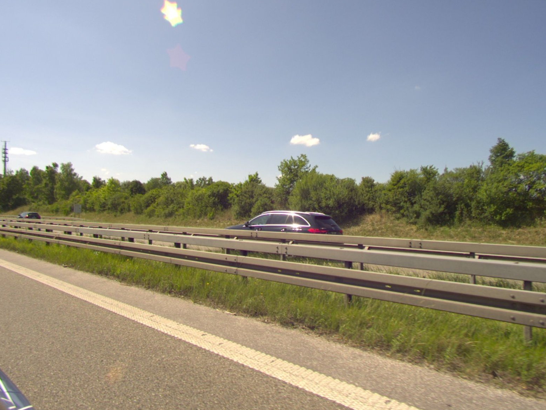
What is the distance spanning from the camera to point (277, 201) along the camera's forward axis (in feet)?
141

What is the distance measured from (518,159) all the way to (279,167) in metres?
23.7

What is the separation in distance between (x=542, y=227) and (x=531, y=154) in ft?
18.8

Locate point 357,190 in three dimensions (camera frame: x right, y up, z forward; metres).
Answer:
(8.93, 1.44, 36.95)

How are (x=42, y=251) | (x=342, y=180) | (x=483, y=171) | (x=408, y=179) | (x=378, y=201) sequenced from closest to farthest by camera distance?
(x=42, y=251), (x=483, y=171), (x=408, y=179), (x=378, y=201), (x=342, y=180)

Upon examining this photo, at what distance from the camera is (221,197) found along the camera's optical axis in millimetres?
50452

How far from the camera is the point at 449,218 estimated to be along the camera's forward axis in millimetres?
28797

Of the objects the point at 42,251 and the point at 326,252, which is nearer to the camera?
the point at 326,252

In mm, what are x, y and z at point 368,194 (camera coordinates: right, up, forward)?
(9715, 1094, 35812)

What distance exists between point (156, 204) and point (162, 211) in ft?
11.1

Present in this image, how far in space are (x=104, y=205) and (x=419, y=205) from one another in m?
64.6

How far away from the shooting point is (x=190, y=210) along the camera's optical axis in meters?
52.9

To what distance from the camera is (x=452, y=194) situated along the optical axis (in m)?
29.3

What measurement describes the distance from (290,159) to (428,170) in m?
16.4

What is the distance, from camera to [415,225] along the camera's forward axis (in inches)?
1200

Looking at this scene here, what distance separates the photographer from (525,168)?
85.5ft

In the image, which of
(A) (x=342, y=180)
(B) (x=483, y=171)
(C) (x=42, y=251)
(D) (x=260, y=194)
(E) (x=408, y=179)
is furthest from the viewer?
(D) (x=260, y=194)

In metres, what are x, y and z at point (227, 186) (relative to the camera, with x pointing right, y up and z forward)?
(-6.61, 2.56, 50.81)

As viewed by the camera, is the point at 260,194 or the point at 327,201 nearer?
the point at 327,201

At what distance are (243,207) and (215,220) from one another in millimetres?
5655

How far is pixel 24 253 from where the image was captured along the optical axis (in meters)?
11.4

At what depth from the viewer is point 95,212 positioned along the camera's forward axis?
7763 centimetres

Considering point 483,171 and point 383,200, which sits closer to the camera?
point 483,171
